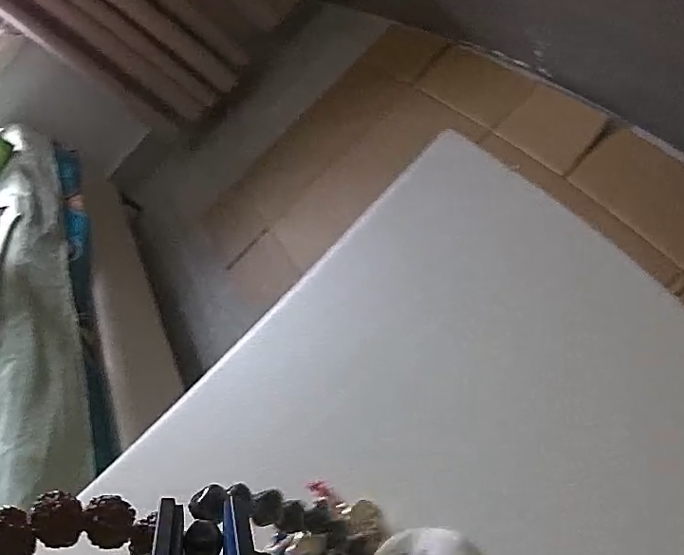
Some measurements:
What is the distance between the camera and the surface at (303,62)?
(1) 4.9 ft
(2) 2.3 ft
1
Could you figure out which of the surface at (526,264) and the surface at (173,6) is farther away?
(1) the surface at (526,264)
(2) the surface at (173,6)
2
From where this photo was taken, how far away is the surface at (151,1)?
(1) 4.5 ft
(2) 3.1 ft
1
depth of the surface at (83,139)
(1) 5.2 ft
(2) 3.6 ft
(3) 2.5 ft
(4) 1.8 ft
1
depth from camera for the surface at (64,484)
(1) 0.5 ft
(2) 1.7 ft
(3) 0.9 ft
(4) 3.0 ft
2
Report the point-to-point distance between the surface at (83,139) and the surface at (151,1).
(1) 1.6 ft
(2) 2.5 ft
1
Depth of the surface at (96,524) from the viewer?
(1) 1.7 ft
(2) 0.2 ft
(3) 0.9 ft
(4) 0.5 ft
4
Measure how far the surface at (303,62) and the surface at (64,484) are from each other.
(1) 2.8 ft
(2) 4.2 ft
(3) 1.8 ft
2
